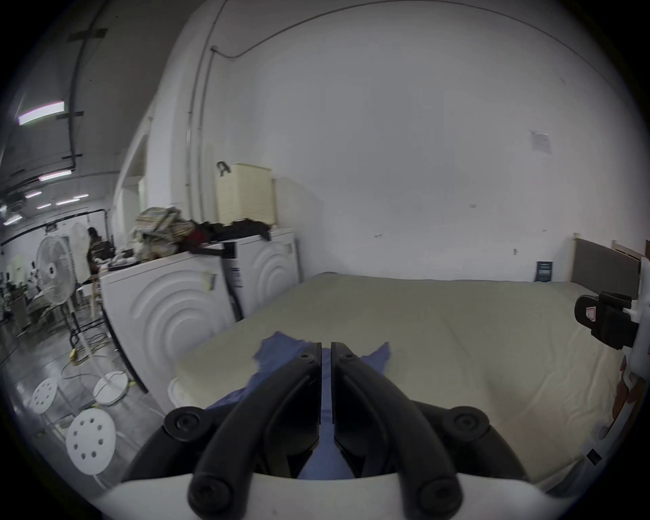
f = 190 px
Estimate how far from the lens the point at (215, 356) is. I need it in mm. 537 millimeters
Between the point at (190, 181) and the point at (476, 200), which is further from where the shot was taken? the point at (190, 181)
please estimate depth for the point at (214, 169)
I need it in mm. 1577 millimeters
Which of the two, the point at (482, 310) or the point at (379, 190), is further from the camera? the point at (379, 190)
